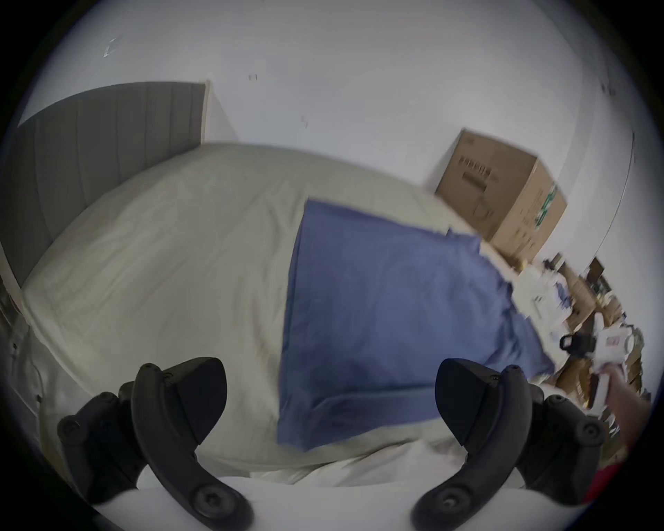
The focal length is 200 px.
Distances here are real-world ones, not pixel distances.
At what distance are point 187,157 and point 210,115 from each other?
1.457 feet

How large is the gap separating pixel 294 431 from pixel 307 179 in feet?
2.040

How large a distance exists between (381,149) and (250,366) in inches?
47.14

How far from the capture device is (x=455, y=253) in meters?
0.474

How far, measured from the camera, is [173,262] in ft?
0.760

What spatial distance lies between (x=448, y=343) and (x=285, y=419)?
0.838 feet

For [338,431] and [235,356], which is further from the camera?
[235,356]

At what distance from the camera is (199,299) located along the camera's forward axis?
0.209m

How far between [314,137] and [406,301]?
1.024m

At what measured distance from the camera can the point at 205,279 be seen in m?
0.232

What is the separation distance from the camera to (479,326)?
0.298m

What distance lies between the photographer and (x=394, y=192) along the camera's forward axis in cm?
75.7

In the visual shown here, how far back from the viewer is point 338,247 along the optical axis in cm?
35.5

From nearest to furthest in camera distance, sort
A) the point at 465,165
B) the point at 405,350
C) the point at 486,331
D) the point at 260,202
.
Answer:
the point at 405,350, the point at 486,331, the point at 260,202, the point at 465,165

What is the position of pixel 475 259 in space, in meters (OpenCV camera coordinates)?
(0.431, -0.021, 0.492)

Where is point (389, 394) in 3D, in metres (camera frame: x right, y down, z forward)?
(0.065, 0.145, 0.185)

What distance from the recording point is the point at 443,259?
0.426 m

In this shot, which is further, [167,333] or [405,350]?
[405,350]

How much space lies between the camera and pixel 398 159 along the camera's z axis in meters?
1.036

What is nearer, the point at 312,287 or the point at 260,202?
the point at 312,287

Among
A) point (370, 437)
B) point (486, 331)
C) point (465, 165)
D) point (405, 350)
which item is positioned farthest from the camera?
point (465, 165)

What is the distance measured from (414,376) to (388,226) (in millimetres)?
352

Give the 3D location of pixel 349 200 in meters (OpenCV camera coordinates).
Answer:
(0.049, -0.190, 0.542)
